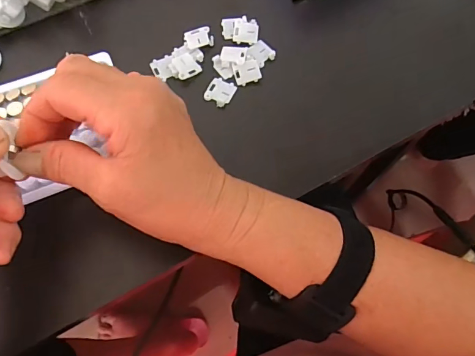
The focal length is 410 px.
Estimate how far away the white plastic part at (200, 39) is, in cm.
33.0
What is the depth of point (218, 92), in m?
0.313
